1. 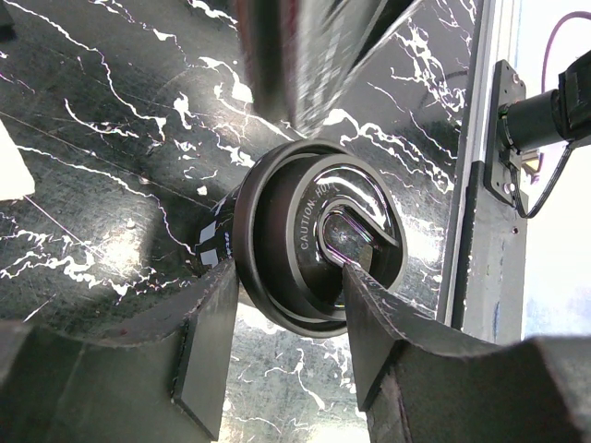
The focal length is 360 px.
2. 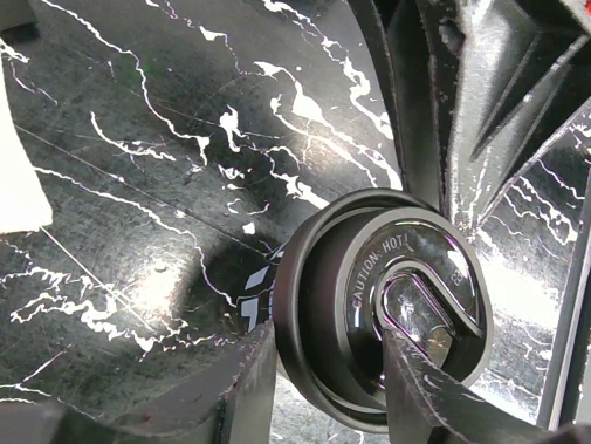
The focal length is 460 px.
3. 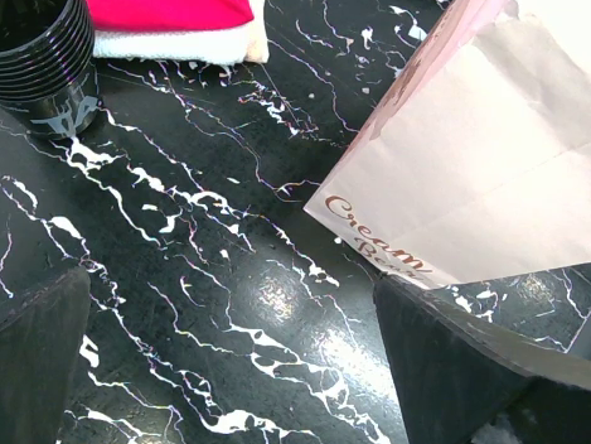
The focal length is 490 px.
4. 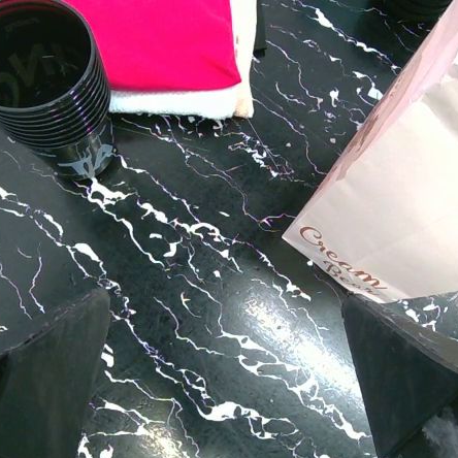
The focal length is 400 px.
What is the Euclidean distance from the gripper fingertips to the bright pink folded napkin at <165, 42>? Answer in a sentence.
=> From the end effector fingertips to the bright pink folded napkin at <165, 42> it is 12 inches.
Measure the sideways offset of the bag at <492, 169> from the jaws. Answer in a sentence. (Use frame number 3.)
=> The arm's lateral step to align the jaws with the bag at <492, 169> is 4 inches to the right.
